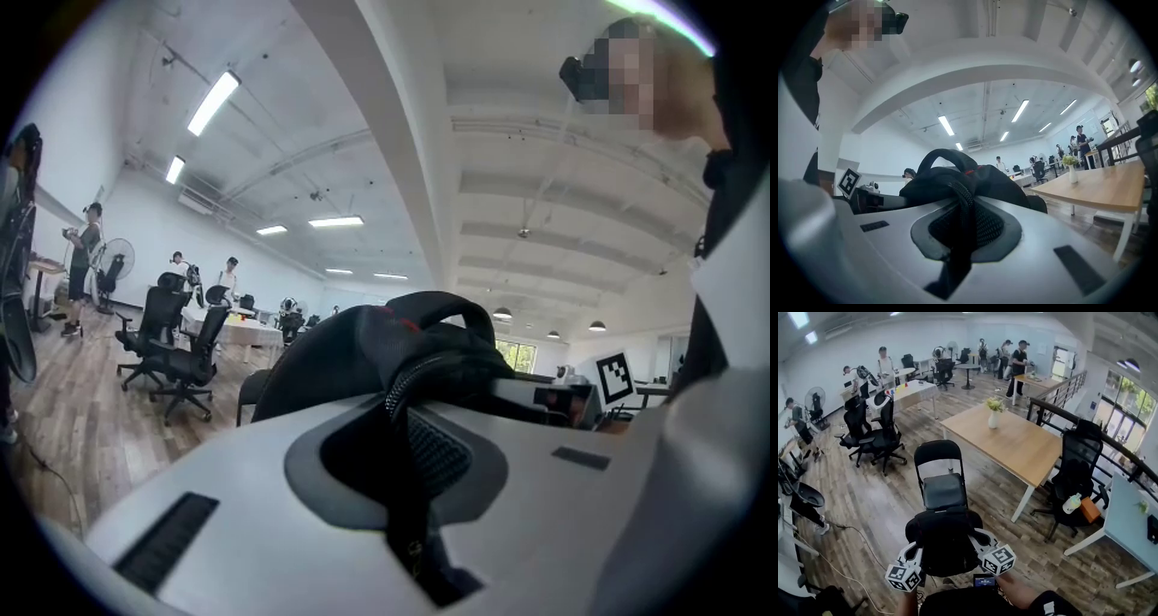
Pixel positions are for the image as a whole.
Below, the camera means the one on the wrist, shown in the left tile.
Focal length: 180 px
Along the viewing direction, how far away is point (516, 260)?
446 centimetres
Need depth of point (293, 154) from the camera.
224 centimetres
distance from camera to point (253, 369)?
242 centimetres
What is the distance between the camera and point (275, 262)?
561 centimetres
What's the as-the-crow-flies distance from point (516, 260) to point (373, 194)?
423 centimetres
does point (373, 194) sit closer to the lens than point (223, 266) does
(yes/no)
yes
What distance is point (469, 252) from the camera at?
476 centimetres
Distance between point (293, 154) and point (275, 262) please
421 centimetres
